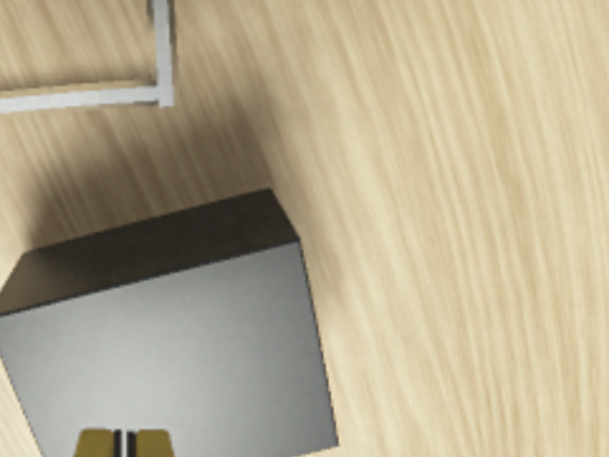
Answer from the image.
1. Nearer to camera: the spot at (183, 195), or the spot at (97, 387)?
the spot at (97, 387)
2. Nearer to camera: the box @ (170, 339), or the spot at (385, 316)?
the box @ (170, 339)
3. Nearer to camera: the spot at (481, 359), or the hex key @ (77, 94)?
the hex key @ (77, 94)
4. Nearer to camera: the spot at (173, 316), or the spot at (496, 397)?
the spot at (173, 316)
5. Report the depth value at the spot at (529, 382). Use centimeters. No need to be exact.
roughly 26 cm
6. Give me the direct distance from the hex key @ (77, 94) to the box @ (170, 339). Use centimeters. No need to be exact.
roughly 8 cm
